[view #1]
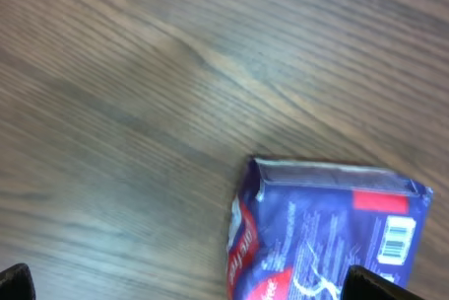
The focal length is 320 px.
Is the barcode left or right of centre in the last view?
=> right
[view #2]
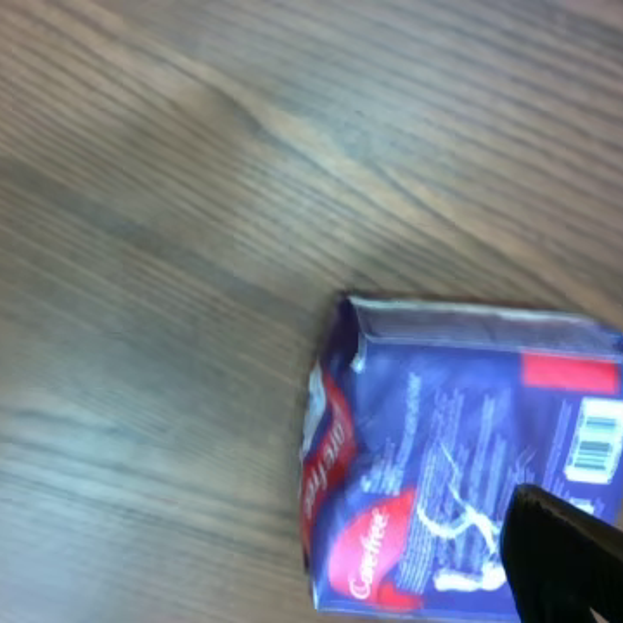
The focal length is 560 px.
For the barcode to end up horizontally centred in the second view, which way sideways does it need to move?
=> left
